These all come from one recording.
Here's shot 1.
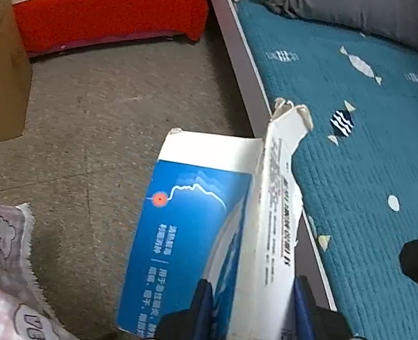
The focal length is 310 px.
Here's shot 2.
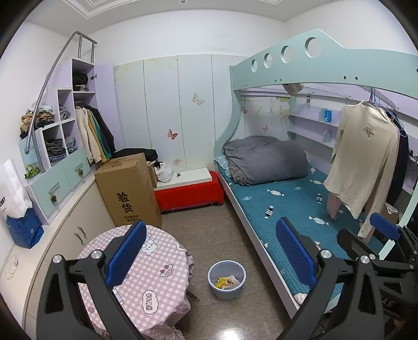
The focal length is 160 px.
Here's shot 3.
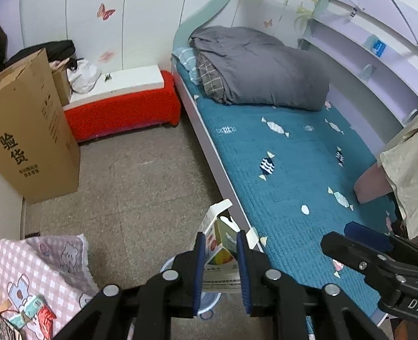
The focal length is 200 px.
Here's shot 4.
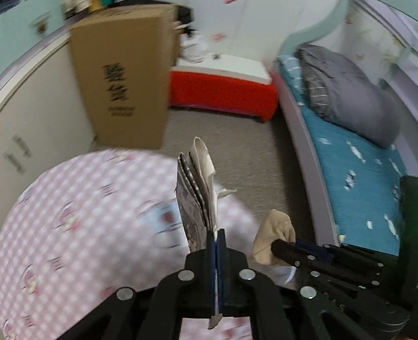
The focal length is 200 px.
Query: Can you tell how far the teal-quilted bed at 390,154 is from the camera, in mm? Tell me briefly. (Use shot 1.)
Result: 743 mm, roughly.
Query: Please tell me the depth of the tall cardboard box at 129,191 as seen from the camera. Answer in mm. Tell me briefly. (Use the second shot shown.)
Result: About 1272 mm.
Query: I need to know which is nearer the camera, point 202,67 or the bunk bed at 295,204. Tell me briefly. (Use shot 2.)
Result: The bunk bed at 295,204, by the look of it.
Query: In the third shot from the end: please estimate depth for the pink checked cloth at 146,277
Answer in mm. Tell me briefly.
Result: 478 mm from the camera.
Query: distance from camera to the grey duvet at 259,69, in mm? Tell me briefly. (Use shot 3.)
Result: Close to 909 mm.
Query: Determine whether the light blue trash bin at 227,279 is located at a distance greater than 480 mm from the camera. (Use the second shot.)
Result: Yes.
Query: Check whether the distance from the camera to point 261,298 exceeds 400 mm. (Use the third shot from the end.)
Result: Yes.
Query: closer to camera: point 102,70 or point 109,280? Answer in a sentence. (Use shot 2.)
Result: Point 109,280 is nearer.
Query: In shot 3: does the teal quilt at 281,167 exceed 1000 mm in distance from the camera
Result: No.
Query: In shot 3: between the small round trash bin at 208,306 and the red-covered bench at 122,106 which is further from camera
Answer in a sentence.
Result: That would be the red-covered bench.
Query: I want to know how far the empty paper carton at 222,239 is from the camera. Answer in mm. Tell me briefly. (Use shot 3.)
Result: 120 mm.
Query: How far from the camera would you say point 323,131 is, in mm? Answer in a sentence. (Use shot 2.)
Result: The depth is 1481 mm.
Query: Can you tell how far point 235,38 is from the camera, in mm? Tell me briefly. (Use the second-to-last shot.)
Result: Looks like 1071 mm.
